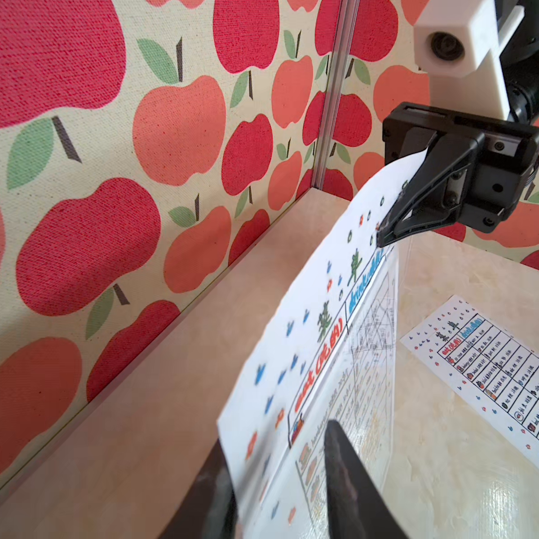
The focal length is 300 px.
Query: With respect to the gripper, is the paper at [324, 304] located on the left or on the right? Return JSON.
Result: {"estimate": "right"}
